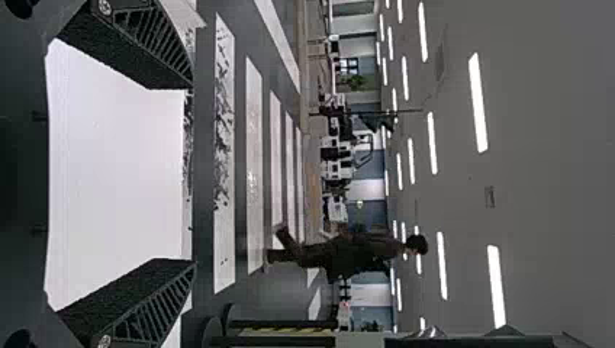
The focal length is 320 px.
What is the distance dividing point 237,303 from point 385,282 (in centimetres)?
1122.3

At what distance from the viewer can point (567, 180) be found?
239.6cm

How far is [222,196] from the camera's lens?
2545mm

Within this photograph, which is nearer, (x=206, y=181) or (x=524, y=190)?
(x=206, y=181)

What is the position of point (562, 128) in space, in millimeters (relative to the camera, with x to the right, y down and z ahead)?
(1952, -347, 2442)

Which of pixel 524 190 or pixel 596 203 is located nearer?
pixel 596 203

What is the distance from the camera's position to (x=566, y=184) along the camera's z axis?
2423 mm

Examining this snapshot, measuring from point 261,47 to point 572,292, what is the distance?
3.920 metres

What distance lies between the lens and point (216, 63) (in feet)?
8.420

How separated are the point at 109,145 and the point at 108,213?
8.9 centimetres

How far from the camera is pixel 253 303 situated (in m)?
3.126

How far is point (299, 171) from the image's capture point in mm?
6146

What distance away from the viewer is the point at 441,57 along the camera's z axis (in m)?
5.459

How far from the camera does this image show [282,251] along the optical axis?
12.667 ft

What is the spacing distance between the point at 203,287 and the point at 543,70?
3211mm

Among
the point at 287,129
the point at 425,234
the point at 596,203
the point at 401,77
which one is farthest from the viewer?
the point at 401,77

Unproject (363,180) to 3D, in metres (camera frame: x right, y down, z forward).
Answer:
(2.097, 0.326, 13.022)

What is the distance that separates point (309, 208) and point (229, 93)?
4424 mm

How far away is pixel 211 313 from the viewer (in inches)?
88.76

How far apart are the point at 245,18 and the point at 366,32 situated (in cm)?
1038.3

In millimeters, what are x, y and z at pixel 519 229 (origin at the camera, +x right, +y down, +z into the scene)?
(2082, 575, 3136)

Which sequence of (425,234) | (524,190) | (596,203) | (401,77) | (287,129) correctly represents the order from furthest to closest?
(401,77) > (425,234) > (287,129) > (524,190) > (596,203)

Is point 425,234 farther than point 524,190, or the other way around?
point 425,234
